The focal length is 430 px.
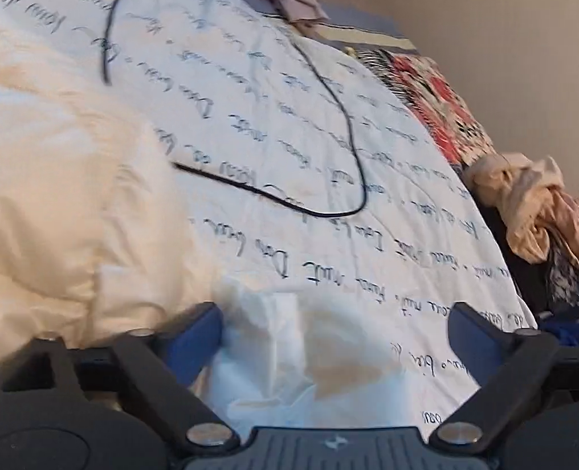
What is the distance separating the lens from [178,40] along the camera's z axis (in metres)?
0.397

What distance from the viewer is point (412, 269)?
47.0 centimetres

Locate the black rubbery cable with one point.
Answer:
(350, 130)

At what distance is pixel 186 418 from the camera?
6.8 cm

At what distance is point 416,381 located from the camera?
38.2 centimetres

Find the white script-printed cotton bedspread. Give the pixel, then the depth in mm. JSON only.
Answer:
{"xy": [284, 102], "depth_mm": 474}

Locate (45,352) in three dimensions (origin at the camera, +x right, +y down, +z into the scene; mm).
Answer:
(-58, 28, 86)

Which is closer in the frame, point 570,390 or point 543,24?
point 570,390

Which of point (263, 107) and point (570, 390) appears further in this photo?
point (263, 107)

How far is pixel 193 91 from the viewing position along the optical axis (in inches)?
14.85

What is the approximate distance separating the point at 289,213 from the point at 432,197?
0.246 metres

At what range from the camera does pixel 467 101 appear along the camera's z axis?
1.763 m

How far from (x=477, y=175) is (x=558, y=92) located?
1192mm

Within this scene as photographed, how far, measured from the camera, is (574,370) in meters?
0.076

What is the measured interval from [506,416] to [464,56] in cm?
197.9

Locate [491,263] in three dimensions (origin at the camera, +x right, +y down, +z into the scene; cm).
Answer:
(27.7, 4.3, 54.3)

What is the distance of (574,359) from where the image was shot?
0.251ft

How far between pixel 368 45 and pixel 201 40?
74.2 centimetres

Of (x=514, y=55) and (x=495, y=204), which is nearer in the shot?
(x=495, y=204)
